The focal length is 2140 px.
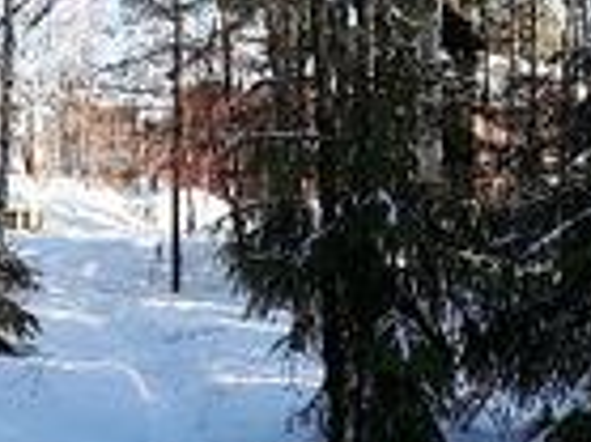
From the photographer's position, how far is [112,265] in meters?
38.5

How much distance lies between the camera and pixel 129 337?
85.9 feet

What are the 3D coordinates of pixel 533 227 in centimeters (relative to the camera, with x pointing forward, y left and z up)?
(1260, -143, -4)

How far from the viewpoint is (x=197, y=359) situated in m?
23.3

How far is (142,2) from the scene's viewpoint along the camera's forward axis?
2943 centimetres

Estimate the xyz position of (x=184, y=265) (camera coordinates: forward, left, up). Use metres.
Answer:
(37.71, 1.76, -0.78)

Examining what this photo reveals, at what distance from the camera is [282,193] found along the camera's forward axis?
14448mm

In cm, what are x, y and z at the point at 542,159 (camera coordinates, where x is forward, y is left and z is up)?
(1567, -184, 46)

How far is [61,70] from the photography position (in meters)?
55.0

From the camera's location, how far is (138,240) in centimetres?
4524

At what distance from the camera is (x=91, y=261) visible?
128 ft

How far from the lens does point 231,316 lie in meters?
29.4
